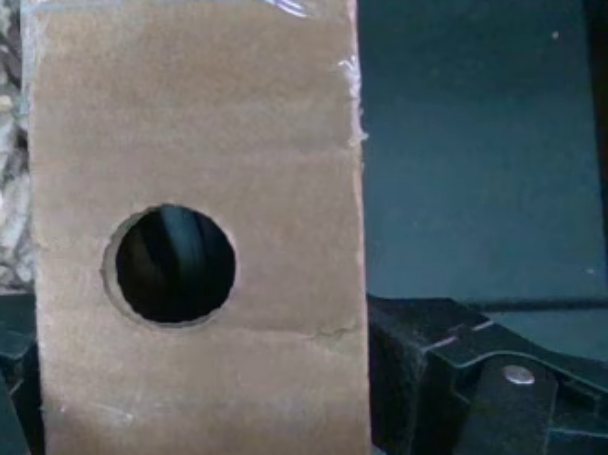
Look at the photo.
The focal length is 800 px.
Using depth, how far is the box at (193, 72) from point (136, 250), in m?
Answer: 0.031m
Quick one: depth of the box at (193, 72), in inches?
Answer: 4.9in
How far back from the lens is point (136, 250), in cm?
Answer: 13.2cm
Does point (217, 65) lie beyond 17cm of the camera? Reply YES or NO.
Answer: NO
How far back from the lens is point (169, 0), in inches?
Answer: 4.9in
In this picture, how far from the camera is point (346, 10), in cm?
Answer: 12.8cm
